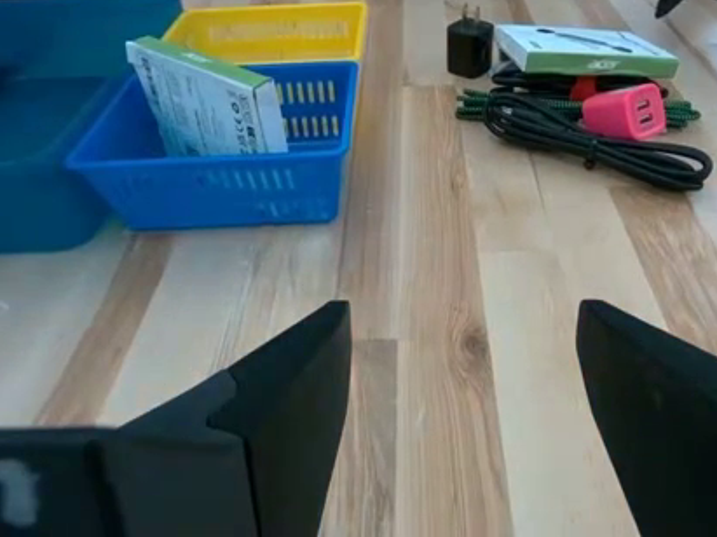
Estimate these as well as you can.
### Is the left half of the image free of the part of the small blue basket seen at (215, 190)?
No.

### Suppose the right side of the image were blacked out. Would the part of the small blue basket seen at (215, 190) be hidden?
No.

